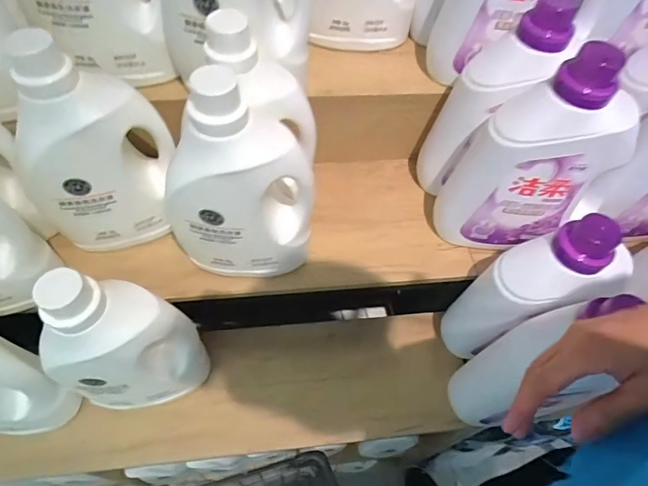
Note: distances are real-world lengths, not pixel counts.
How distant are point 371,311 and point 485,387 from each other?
52.2 cm

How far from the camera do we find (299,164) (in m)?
0.50

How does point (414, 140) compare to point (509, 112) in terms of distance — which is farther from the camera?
point (414, 140)

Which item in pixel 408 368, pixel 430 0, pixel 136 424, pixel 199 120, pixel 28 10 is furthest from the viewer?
pixel 430 0

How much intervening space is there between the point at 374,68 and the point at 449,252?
33.0 cm

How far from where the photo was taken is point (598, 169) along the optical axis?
55.8 cm

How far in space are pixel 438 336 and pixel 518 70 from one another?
442mm

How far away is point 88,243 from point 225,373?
295 millimetres

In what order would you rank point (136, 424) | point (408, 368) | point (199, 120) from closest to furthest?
point (199, 120), point (136, 424), point (408, 368)

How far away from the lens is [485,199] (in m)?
0.62

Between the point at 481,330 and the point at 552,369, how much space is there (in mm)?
336

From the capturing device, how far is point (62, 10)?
1.824ft

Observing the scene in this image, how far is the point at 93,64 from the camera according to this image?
618mm

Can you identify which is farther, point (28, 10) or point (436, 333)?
point (436, 333)

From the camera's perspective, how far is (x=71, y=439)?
0.66 metres

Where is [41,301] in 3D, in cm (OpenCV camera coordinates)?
(-28.2, 5.9, 43.3)

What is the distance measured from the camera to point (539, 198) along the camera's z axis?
1.970 feet

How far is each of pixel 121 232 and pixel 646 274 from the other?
77.3cm

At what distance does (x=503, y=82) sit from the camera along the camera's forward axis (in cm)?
58.5

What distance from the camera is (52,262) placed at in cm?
60.6

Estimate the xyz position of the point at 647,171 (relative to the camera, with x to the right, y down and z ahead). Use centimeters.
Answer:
(46.2, -10.2, 62.0)

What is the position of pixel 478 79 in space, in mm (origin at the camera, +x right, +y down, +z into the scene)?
(212, -225, 597)

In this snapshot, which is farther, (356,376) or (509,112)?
(356,376)
